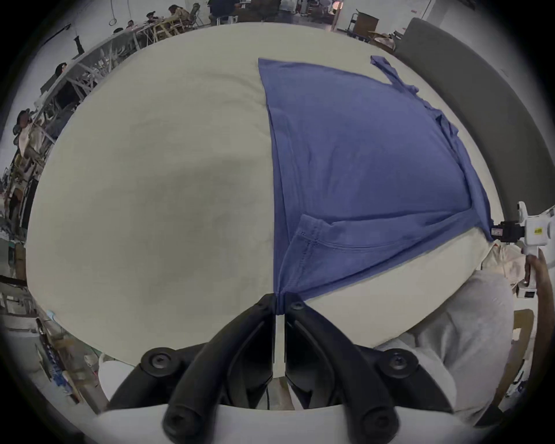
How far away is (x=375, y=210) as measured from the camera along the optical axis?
0.514 ft

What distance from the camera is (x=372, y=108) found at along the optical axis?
216 millimetres

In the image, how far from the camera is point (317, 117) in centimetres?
16.3

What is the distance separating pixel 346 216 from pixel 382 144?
0.370ft

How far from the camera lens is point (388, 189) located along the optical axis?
16.0 centimetres

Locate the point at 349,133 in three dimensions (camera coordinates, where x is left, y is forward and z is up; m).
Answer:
(-0.084, 0.164, 0.104)

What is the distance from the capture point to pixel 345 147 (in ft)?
0.530

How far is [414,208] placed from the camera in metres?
0.159

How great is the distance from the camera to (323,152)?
15.7 cm

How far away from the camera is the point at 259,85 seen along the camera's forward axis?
20.8 centimetres

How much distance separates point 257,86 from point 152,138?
0.179 metres

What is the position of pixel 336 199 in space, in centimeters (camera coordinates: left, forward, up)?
(-5.8, 15.5, 2.3)

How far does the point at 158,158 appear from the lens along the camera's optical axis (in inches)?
6.26

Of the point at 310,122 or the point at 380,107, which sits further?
the point at 380,107

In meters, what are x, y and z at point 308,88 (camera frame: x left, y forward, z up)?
(-0.052, 0.217, 0.228)

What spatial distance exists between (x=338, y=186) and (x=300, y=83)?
0.703 ft

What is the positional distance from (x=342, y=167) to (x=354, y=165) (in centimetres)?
1.5

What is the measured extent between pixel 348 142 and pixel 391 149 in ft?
0.212

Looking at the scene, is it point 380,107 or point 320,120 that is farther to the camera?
point 380,107

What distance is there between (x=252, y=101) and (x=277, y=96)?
0.136 feet

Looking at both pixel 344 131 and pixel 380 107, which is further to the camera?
pixel 380 107
